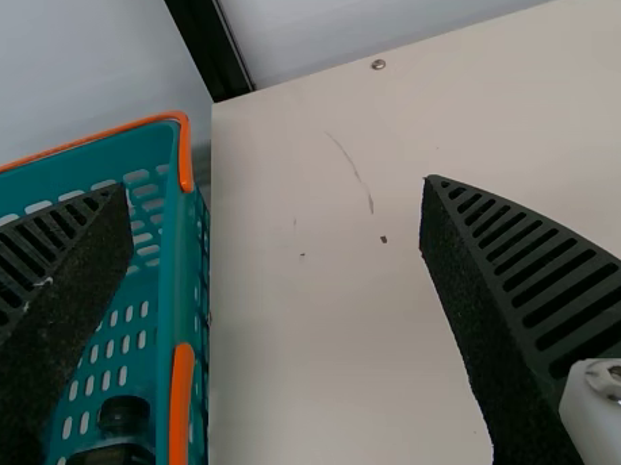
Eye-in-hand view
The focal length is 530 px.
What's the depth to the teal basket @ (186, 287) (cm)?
approximately 32.5 cm

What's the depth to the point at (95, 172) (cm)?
approximately 49.3 cm

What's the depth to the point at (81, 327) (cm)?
approximately 10.7 cm

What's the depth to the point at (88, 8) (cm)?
approximately 50.9 cm

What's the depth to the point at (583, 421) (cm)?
approximately 6.8 cm

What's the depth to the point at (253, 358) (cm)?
approximately 34.8 cm

